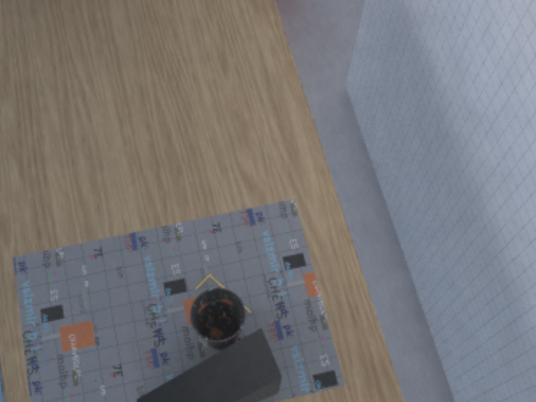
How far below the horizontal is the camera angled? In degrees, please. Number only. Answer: 66
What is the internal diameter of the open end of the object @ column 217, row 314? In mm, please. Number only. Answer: 65
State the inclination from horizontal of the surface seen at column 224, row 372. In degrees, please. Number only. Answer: 35
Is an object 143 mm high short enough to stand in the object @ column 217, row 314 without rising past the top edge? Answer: No
